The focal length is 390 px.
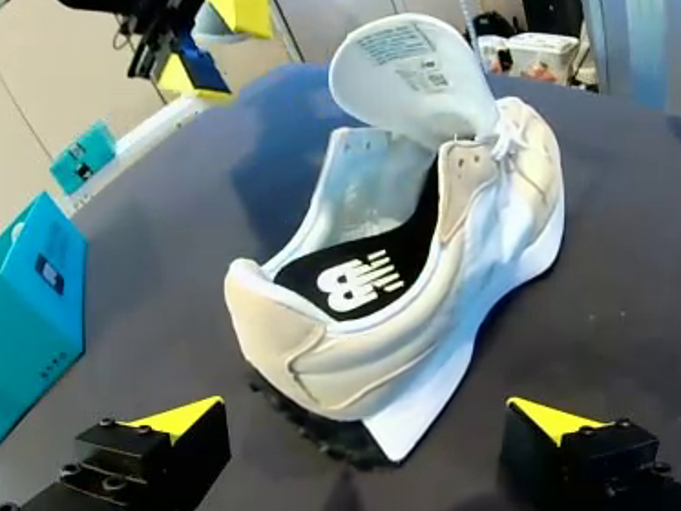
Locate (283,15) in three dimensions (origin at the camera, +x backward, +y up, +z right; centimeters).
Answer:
(-185.7, 134.6, -33.9)

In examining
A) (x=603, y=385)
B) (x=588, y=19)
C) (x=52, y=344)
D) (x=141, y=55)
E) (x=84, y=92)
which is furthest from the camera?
(x=84, y=92)

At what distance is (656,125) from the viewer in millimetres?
279

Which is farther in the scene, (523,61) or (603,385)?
(523,61)

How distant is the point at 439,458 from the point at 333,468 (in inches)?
2.37

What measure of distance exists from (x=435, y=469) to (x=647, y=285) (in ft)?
0.567

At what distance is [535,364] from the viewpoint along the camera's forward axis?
0.191 metres

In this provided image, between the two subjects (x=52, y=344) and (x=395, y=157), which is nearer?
(x=395, y=157)

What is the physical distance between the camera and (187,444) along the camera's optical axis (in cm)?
7.6

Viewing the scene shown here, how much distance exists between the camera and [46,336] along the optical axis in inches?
13.38

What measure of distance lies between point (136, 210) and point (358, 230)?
548 millimetres

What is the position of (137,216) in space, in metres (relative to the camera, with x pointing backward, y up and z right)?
(-0.592, 0.067, -0.346)

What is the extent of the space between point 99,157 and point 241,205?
1.343m

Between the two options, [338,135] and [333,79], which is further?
[338,135]

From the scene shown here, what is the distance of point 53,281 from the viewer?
40.5 cm

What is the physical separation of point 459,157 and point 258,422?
20.1 cm

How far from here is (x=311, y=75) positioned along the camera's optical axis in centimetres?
78.7

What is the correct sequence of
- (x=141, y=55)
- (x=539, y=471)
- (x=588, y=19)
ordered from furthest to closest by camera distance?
(x=588, y=19)
(x=141, y=55)
(x=539, y=471)

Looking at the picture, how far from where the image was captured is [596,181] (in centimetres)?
26.5

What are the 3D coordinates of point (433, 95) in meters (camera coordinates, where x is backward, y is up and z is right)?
(-0.184, 0.083, 0.047)

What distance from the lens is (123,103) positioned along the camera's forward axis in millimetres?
1826

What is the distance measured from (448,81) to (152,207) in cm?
55.7

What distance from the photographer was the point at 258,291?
137 mm
